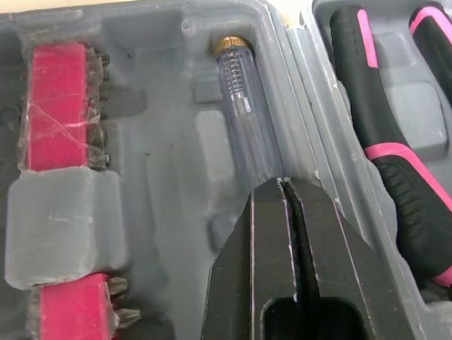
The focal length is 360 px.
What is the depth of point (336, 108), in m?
0.109
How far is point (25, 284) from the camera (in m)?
0.087
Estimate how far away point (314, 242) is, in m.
0.066
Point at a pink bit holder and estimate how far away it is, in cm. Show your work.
Pixel: (60, 107)
Endpoints: (28, 107), (89, 107)
Span in the image = 89 - 28 = 61 px
Physical span ≈ 1.8 cm
Depth = focal length × physical span / span in the image = 360 × 1.8 / 61 = 10.6 cm
